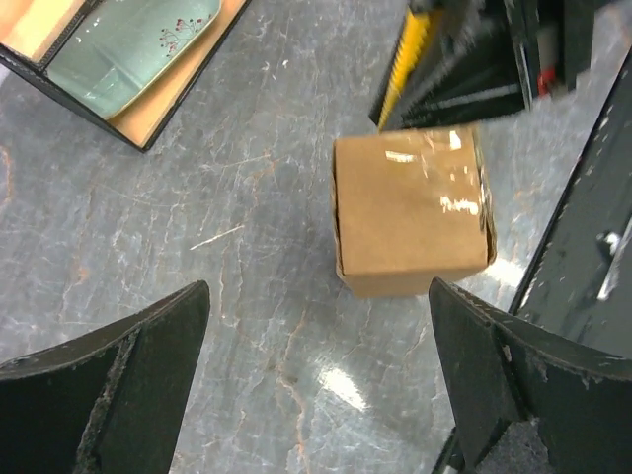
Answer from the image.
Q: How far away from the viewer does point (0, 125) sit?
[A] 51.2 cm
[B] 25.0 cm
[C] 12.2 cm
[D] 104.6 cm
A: A
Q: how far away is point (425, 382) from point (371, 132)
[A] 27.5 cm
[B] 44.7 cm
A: A
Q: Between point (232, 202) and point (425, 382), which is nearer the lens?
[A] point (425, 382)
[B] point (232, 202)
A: A
